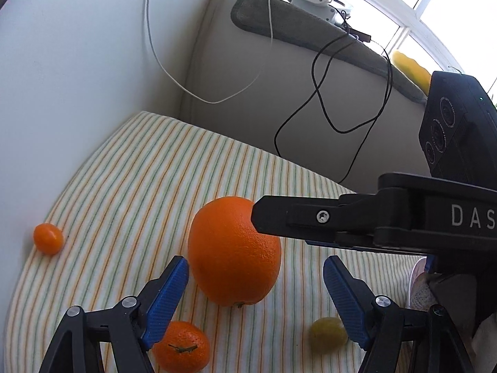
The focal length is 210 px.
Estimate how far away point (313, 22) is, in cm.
26.5
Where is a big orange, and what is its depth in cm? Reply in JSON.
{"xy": [234, 261], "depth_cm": 11.6}
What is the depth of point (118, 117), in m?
0.200
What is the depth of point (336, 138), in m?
0.438
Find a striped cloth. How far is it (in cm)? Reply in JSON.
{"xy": [124, 214], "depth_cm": 15.3}
